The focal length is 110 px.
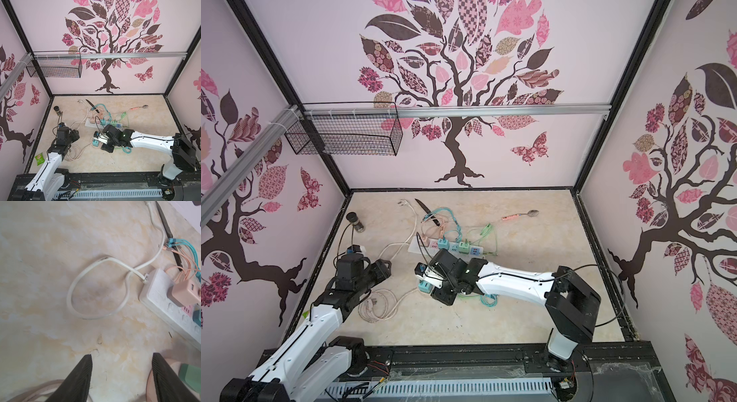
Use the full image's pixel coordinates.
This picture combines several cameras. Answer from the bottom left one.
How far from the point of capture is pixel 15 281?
0.553ft

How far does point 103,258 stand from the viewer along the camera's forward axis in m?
0.20

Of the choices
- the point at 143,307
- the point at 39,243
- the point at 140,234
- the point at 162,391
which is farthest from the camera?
the point at 140,234

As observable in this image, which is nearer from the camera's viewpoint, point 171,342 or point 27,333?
point 27,333

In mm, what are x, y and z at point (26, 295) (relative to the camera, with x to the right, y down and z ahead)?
(-94, -8, 169)

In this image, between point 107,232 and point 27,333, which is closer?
point 27,333

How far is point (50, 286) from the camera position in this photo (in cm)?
17.8

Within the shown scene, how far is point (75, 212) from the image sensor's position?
216 mm

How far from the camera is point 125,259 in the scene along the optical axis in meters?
0.23

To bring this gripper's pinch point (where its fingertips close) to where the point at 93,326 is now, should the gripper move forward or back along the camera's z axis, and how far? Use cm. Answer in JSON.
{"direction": "forward", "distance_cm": 8.8}

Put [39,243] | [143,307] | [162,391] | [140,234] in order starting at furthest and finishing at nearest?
[140,234] → [143,307] → [39,243] → [162,391]

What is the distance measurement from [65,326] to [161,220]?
364 millimetres

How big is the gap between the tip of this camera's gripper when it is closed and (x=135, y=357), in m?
0.12

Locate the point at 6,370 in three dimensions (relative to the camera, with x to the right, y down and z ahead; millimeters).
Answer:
(-101, 71, 149)

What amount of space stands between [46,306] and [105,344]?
10.2 centimetres

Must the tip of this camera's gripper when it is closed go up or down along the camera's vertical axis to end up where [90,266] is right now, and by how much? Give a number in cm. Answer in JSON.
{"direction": "up", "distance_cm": 10.1}

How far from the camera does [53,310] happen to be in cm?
17.3

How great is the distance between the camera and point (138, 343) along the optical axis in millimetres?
199

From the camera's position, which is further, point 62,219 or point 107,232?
point 107,232

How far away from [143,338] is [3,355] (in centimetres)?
19.7

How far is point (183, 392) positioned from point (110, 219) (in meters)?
0.28

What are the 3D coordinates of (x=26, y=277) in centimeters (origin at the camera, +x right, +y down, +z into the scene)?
(-9.8, -3.1, 17.3)

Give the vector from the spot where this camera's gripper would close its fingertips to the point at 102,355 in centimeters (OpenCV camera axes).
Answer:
(-1.3, 3.1, 8.3)

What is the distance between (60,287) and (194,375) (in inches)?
9.42

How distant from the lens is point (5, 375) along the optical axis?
14.8cm

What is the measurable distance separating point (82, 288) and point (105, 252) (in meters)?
0.08

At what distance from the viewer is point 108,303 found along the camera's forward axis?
7.80 inches
